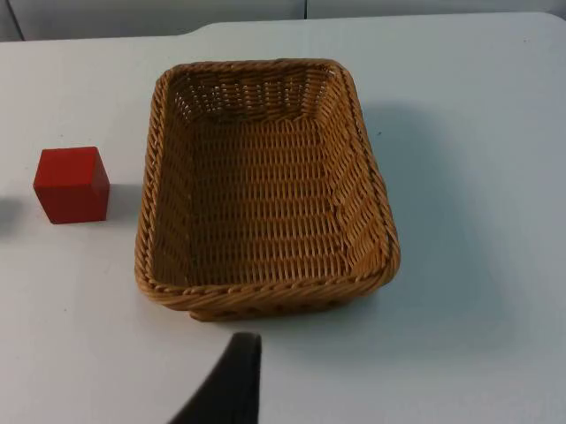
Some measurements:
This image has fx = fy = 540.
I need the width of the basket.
0.21 m

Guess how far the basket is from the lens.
0.55 m

